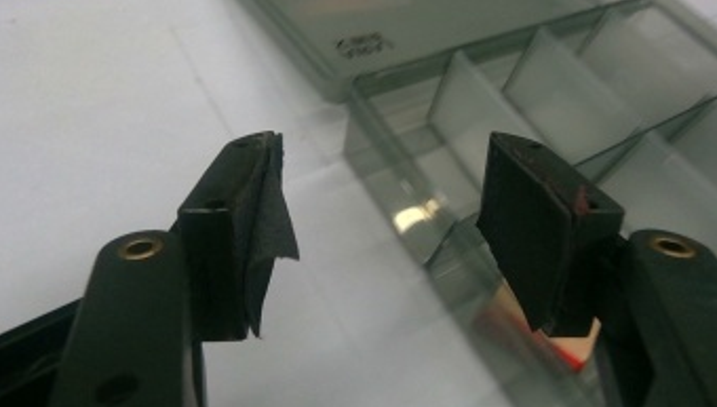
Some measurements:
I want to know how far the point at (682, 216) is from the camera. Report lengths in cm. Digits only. 17.6
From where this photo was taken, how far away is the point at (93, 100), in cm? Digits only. 19.1
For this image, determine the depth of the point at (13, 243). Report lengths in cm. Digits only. 15.4
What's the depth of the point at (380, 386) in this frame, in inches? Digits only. 5.9
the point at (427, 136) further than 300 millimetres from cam No.
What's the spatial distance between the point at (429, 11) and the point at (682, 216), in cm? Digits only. 16.6
